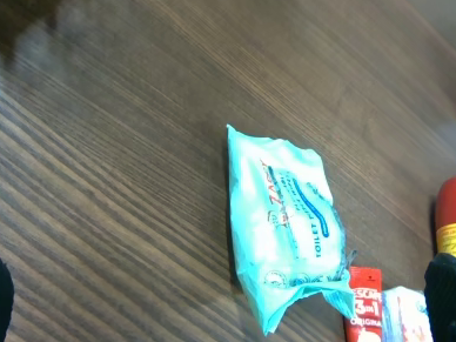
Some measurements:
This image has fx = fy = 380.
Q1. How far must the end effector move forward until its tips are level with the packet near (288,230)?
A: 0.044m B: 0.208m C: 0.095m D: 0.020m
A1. C: 0.095m

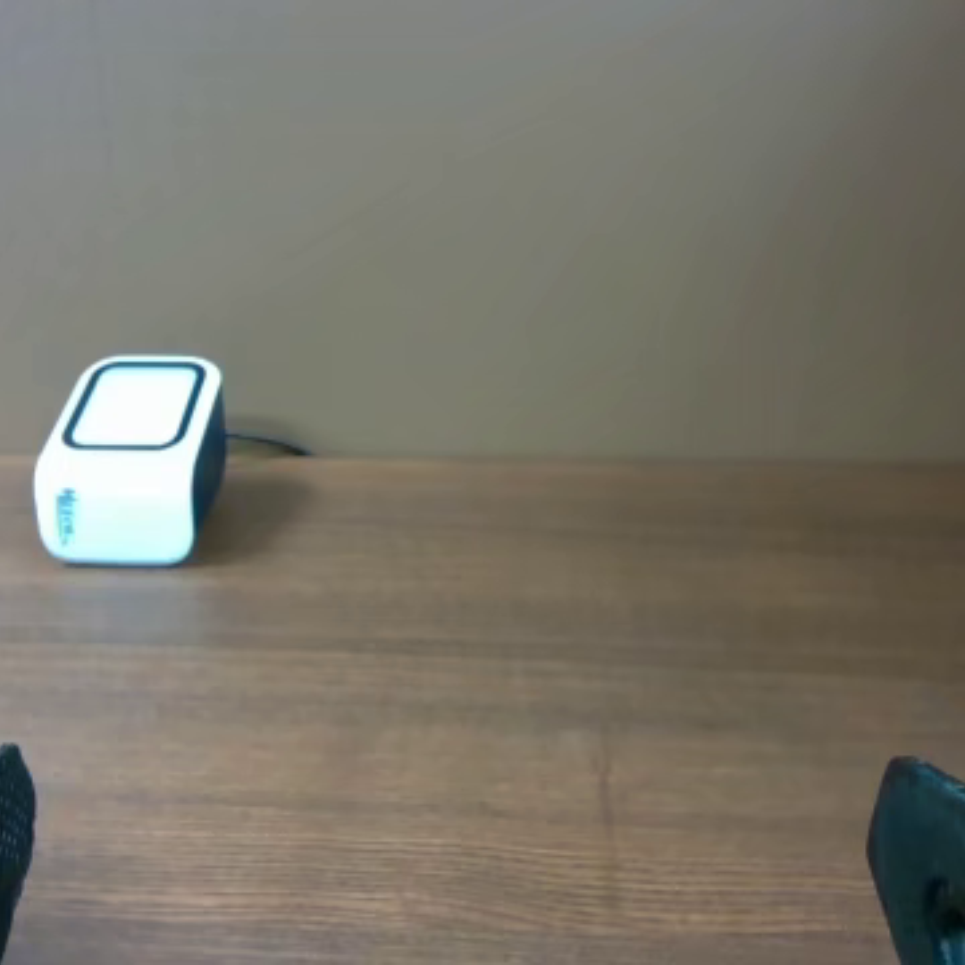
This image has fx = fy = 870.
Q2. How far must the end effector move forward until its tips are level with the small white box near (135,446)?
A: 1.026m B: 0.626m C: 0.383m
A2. C: 0.383m

